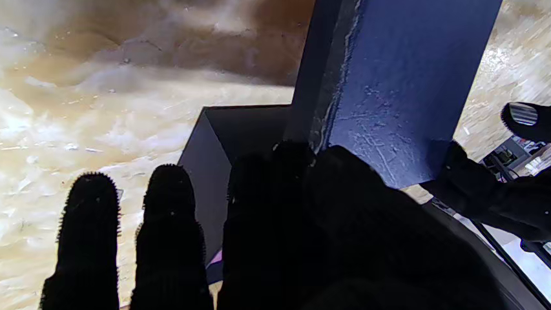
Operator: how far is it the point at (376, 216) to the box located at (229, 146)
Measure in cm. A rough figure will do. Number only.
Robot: 16
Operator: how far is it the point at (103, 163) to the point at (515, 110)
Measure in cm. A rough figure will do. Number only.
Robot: 26
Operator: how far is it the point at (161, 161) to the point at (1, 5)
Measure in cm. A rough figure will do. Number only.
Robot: 14
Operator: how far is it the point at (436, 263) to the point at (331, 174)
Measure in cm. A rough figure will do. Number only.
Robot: 3
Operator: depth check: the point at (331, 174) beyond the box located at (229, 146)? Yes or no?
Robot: no
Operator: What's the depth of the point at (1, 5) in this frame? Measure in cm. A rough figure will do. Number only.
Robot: 13
